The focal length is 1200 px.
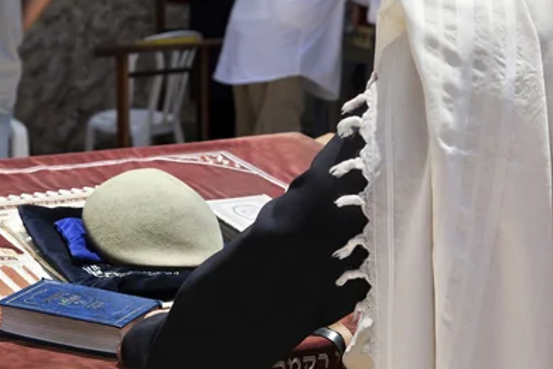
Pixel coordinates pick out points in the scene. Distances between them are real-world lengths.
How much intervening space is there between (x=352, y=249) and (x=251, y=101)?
3.47 metres

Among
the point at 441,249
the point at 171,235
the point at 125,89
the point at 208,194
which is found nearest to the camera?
the point at 441,249

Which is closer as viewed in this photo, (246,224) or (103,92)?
(246,224)

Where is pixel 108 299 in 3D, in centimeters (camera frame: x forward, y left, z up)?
(173, 24, -16)

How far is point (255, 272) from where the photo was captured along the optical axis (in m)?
1.28

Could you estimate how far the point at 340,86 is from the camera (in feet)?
15.6

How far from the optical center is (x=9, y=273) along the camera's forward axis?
197 cm

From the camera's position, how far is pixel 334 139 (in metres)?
1.31

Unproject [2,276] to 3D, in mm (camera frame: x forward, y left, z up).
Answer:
(1953, 446, -149)

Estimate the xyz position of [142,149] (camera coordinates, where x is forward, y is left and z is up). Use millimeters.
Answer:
(2780, 311, 82)

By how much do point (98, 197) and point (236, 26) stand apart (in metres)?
2.61

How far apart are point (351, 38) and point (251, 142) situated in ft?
6.30

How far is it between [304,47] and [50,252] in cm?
261

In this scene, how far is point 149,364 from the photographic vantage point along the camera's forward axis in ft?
4.74

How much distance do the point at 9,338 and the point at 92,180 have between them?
84cm

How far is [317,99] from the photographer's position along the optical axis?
5.12 metres

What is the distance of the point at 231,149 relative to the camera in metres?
2.82

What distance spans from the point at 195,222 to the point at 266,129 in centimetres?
263

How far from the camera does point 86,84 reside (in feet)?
18.6

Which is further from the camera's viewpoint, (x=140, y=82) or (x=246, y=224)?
(x=140, y=82)

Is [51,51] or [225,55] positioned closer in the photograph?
[225,55]

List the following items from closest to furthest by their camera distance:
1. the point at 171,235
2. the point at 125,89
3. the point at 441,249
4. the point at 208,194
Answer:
the point at 441,249 < the point at 171,235 < the point at 208,194 < the point at 125,89

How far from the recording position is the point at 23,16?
365cm
